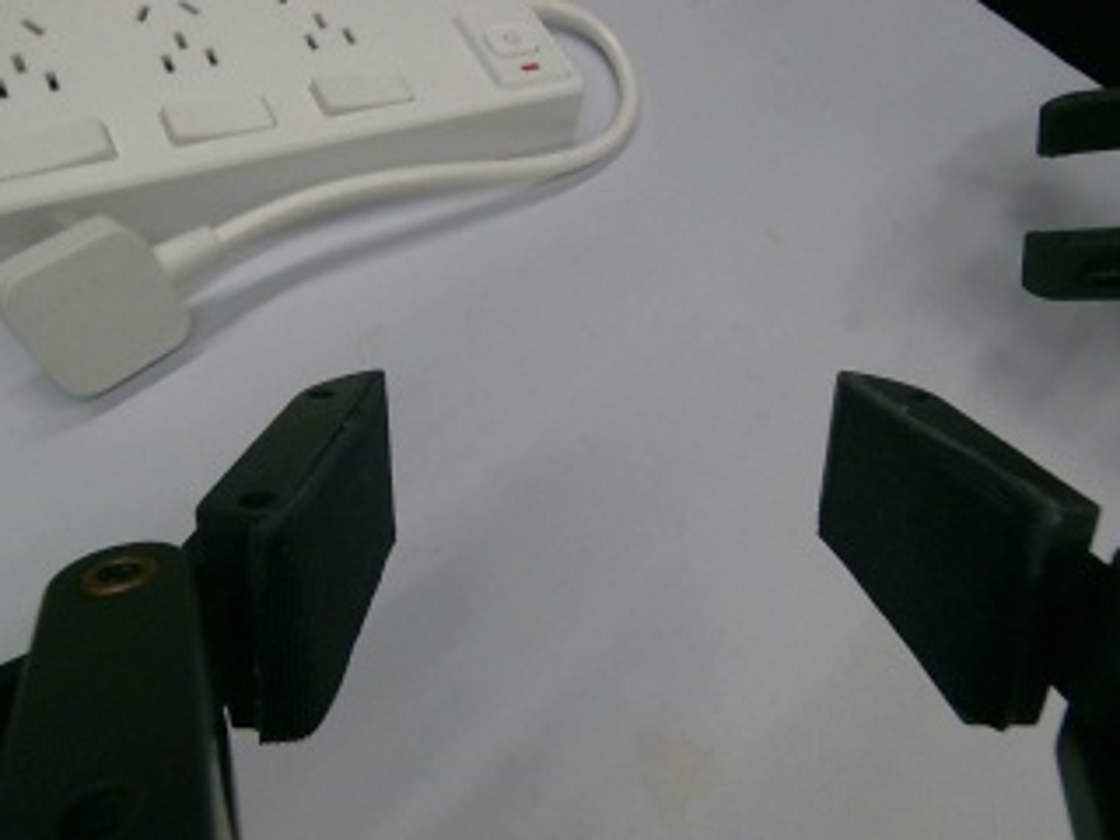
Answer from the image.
Sliding the switch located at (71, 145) over to the plug would move it in the image in this vertical direction: down.
To sit at the horizontal centre of the frame, the switch should move right.
Seen from the camera, the offset of the plug located at (82, 292) from the power strip located at (26, 113) is 3 centimeters right, 5 centimeters down and 2 centimeters back.
